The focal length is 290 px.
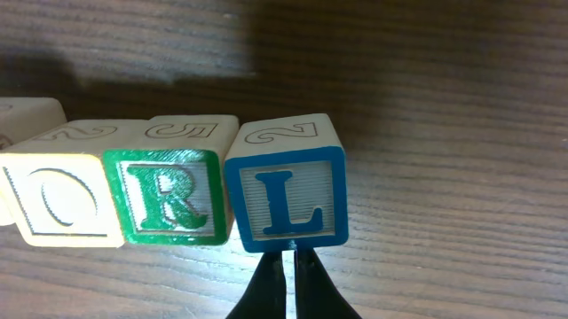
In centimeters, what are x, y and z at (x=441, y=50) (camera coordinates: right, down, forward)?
(4.9, -3.3, 8.7)

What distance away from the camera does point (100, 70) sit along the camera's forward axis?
9.3 centimetres

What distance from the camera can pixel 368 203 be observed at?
11.0cm

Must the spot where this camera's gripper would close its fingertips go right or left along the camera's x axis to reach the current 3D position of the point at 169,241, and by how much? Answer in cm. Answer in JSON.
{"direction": "left", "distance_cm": 3.2}

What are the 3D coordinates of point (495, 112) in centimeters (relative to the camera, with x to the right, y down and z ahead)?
(7.1, -1.5, 9.5)

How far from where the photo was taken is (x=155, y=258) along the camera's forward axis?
0.12 metres

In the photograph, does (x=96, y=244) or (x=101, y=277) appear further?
(x=101, y=277)

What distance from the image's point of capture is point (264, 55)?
9.0cm

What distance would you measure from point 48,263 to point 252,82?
12.4cm

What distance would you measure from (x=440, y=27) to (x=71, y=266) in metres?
0.17

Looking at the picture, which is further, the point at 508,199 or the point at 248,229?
the point at 508,199

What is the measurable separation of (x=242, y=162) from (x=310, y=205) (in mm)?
21

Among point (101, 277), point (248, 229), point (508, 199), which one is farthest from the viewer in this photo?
point (101, 277)

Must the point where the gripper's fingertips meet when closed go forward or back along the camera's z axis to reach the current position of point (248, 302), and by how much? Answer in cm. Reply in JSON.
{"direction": "back", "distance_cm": 3.5}

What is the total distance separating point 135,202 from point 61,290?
0.10 m

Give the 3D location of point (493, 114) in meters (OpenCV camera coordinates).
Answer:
(0.071, -0.015, 0.095)

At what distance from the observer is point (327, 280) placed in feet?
0.22

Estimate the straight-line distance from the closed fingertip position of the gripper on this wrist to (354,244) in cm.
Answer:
3.8

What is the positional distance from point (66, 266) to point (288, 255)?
0.10 metres

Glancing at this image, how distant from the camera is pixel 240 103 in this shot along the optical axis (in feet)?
0.32

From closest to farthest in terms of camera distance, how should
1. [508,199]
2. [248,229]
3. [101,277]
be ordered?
[248,229]
[508,199]
[101,277]

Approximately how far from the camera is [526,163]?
10.2 cm

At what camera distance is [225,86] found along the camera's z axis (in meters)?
0.09

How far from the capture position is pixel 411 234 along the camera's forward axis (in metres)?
0.12

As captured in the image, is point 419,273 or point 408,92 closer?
point 408,92

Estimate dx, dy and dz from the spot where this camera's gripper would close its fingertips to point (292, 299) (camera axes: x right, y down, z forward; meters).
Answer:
(0.005, 0.030, 0.037)

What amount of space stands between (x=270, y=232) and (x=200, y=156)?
2.8 cm
